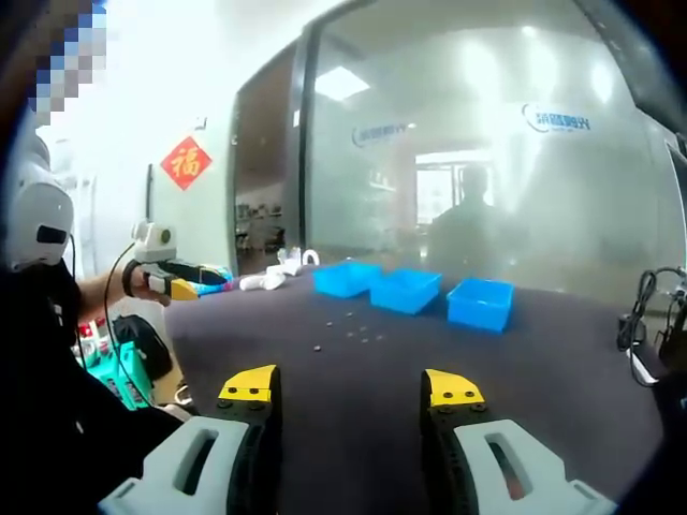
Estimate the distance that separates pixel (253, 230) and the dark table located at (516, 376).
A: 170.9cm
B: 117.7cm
A
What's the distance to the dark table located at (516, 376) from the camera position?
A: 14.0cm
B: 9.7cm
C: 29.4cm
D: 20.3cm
D
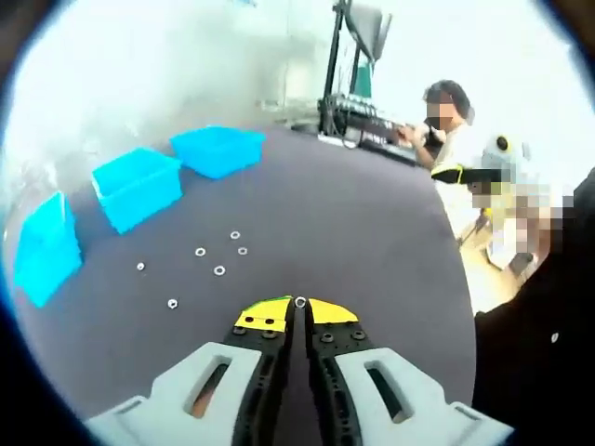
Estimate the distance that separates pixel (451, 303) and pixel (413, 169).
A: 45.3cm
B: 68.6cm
A
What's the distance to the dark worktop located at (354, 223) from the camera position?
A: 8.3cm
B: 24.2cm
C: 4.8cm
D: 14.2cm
B
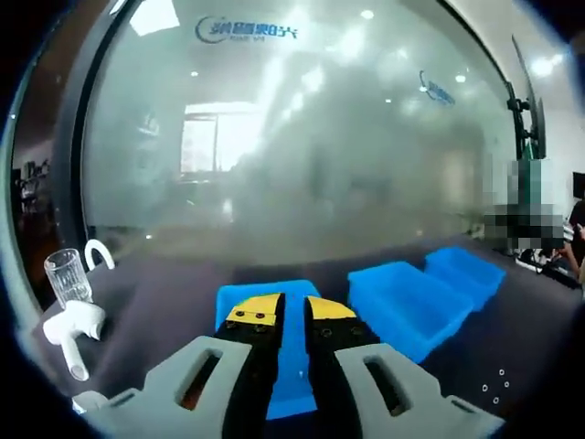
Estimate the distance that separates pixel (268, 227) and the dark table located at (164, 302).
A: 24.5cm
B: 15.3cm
A
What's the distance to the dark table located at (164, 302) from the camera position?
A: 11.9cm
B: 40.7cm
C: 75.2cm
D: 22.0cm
D
